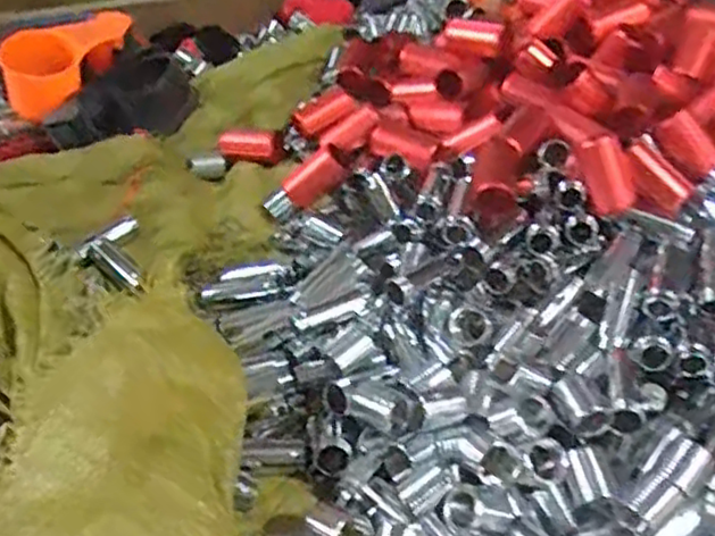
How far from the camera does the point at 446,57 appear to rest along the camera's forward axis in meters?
0.79

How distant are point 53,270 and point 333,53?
1.537 ft

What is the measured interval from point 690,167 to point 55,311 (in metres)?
0.53

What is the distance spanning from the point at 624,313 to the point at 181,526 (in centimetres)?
35.5

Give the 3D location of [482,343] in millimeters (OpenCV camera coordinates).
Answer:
(90, 55, 542)

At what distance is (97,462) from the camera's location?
0.39m

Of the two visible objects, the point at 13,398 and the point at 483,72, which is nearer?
the point at 13,398

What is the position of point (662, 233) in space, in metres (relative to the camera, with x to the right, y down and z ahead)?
(0.247, -0.028, 0.613)

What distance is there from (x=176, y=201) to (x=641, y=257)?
0.43 metres

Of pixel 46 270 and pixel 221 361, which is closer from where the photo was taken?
pixel 221 361

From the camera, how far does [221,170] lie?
0.77 meters

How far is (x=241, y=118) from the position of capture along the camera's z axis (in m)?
0.81

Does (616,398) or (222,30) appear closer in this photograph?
(616,398)

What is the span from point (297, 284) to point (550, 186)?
228mm

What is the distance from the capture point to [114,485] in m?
0.39

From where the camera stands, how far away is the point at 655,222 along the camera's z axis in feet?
2.03

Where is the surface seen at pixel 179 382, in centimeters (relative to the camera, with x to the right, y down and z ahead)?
(-10.8, 6.9, 44.9)

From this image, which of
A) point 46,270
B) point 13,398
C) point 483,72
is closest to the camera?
point 13,398

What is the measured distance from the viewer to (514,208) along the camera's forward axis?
2.034 feet

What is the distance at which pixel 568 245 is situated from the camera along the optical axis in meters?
0.60

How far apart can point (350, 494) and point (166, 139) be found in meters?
0.47

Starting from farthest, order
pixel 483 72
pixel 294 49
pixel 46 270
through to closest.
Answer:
pixel 294 49, pixel 483 72, pixel 46 270

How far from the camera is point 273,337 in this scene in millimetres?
588
